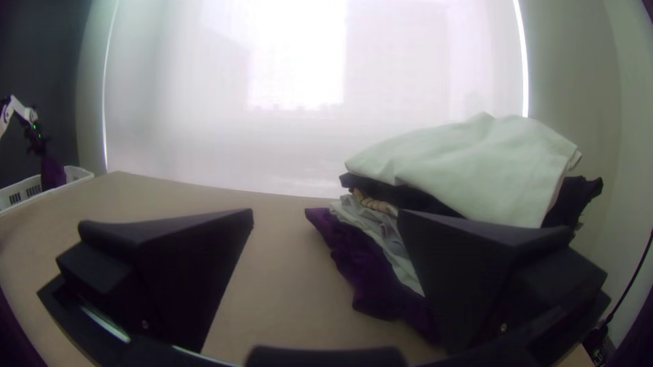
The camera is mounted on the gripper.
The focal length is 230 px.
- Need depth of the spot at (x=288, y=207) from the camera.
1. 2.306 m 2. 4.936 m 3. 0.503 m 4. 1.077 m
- 3.
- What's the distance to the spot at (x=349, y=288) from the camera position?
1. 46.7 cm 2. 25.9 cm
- 2.
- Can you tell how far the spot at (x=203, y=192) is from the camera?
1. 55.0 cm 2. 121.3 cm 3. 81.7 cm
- 1.
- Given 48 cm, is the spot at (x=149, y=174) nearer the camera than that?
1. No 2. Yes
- 1.
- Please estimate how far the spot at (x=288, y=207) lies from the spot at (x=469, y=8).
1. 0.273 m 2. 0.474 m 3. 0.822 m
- 3.
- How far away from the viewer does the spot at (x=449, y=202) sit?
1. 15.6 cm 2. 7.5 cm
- 1.
